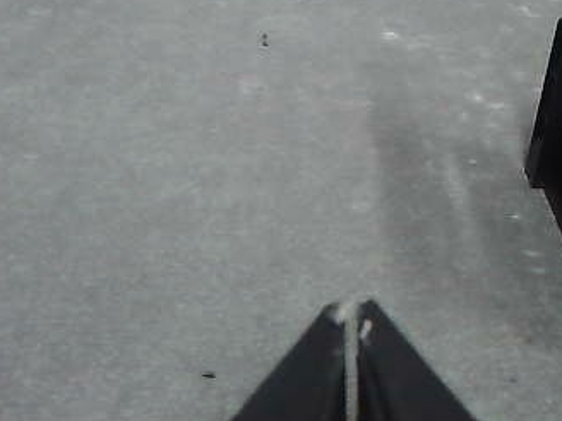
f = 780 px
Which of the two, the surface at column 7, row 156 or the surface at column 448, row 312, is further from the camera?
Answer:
surface at column 7, row 156
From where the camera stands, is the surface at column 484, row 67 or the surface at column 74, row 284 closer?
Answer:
surface at column 74, row 284
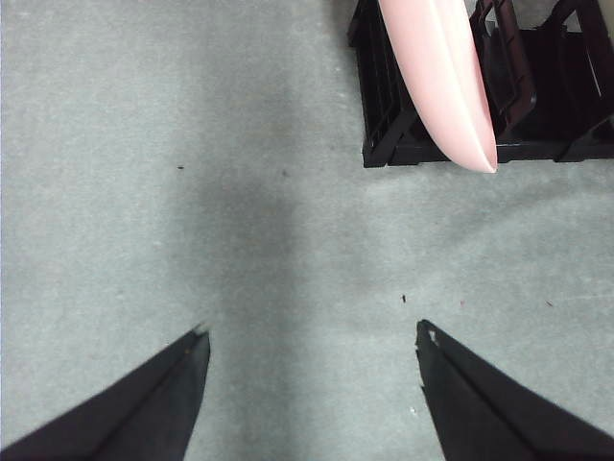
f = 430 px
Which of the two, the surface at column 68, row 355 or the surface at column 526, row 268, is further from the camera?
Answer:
surface at column 526, row 268
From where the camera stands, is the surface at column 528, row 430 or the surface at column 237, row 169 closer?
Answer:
surface at column 528, row 430
